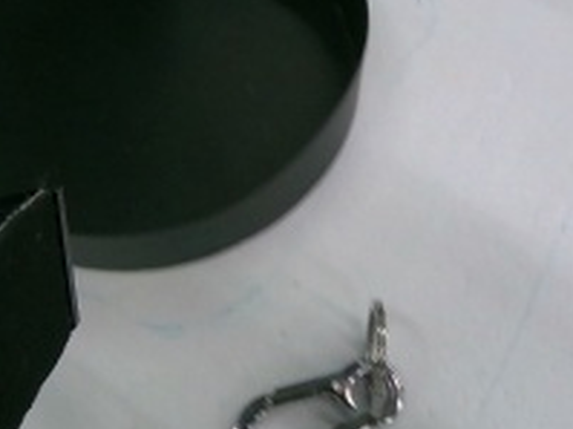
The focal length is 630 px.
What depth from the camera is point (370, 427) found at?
6.87 inches

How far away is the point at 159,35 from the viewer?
0.773 feet

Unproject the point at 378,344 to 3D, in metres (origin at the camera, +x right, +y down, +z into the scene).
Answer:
(0.026, 0.036, 0.179)

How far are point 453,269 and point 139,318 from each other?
3.83 inches

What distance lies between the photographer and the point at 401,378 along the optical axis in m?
0.181

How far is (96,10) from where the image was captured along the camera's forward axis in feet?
0.794

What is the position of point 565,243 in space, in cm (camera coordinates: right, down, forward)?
(8.8, 0.9, 19.7)

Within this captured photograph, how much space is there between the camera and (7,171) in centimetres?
21.2

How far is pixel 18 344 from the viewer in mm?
80

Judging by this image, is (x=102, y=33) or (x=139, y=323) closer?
(x=139, y=323)

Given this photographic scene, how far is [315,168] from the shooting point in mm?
195

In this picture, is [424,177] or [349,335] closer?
[349,335]

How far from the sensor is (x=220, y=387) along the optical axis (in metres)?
0.182

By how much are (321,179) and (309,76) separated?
4.2 cm

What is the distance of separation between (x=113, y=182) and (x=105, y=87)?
4.0cm

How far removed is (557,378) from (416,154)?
8.2 cm

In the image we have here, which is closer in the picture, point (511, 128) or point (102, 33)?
point (511, 128)

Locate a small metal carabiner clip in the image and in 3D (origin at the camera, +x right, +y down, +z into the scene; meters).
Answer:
[318, 410], at (0.009, 0.054, 0.177)
